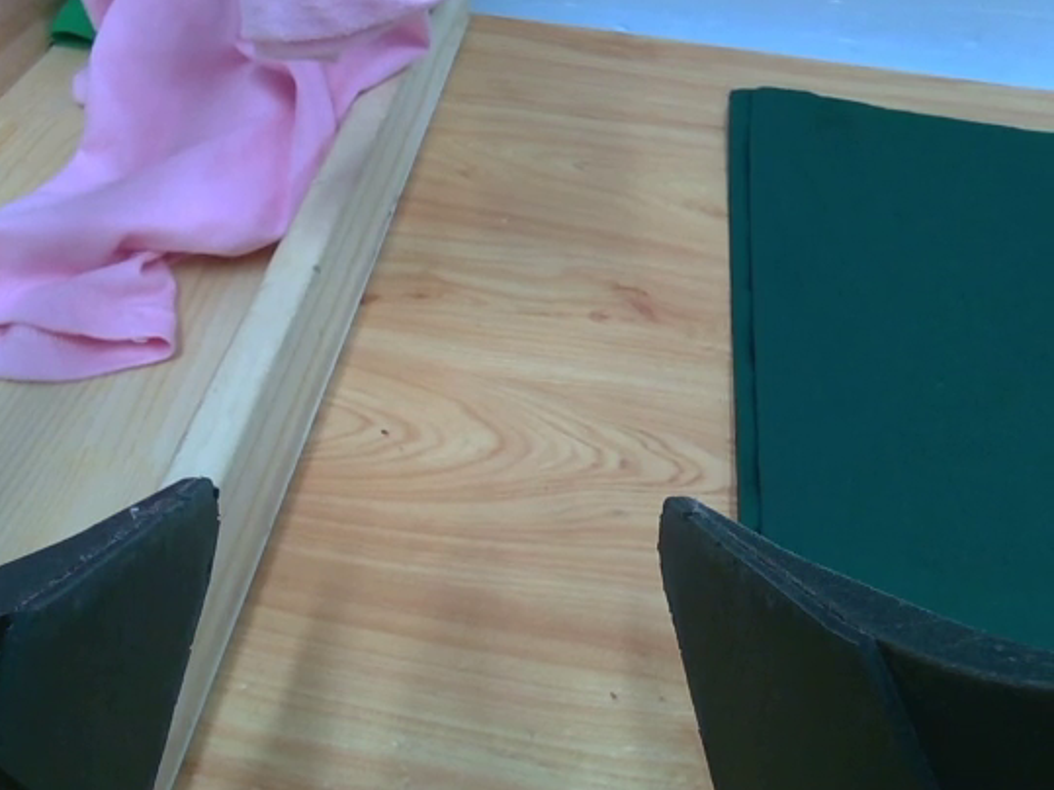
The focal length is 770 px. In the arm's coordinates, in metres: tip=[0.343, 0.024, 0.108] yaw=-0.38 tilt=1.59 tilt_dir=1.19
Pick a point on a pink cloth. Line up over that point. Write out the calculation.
Pink cloth: pixel (208, 133)
Where the gripper would land: (428, 689)
Offset right in the picture ≈ -0.101 m
Offset up in the picture ≈ 0.219 m
Picture right, in the arm's axes = (cos(yaw), sin(yaw)) = (cos(-0.38), sin(-0.38)) = (0.929, -0.371)
Picture up, in the arm's axes = (-sin(yaw), cos(yaw)) = (0.371, 0.929)
Move = offset right * picture right + offset up * picture up = -0.101 * (0.929, -0.371) + 0.219 * (0.371, 0.929) = (-0.013, 0.241) m
Goal = tip + move = (0.343, 0.024) + (-0.013, 0.241) = (0.330, 0.265) m
Distance to move = sqrt((-0.013)^2 + 0.241^2) = 0.241 m
Already lined up (within 0.02 m)? 0.241 >= 0.02, so no
